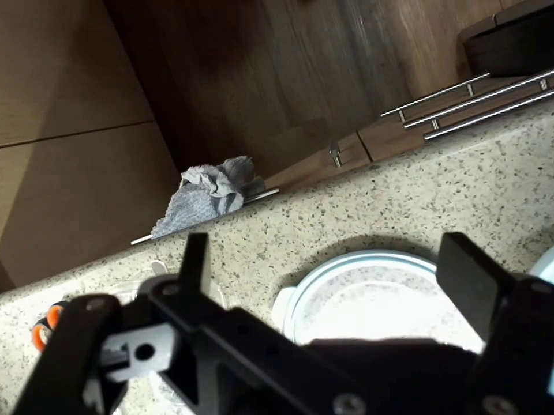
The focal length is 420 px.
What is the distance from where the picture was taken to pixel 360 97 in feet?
3.842

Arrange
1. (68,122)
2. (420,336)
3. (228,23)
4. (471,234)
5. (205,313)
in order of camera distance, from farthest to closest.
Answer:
(228,23), (68,122), (420,336), (471,234), (205,313)

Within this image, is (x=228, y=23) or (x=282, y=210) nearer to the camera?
(x=282, y=210)

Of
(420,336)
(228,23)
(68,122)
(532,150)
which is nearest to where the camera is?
(532,150)

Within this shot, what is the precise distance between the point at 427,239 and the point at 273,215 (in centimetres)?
14.1

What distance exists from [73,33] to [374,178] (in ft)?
2.693

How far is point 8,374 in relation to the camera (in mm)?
497

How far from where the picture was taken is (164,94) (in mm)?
1220

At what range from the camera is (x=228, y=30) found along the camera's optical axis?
1.167 m

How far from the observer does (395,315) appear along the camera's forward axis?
1.355ft

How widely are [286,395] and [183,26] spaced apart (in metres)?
1.255

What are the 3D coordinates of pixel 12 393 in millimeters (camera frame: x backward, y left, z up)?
(-504, 327, -231)

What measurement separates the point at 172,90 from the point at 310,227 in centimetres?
95.3

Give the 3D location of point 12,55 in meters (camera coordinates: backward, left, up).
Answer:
(-0.689, 0.447, 0.258)

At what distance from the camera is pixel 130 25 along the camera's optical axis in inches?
46.48

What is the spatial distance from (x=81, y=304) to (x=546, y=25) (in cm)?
80.9

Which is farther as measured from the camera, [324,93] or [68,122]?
[324,93]

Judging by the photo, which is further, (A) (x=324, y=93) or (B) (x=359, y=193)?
(A) (x=324, y=93)

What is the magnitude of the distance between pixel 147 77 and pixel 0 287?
85.5 cm

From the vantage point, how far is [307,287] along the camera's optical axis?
1.341 ft

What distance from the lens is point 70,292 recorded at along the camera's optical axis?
1.492ft

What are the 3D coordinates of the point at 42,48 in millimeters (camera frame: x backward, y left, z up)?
(-772, 443, 301)

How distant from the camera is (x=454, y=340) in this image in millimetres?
412
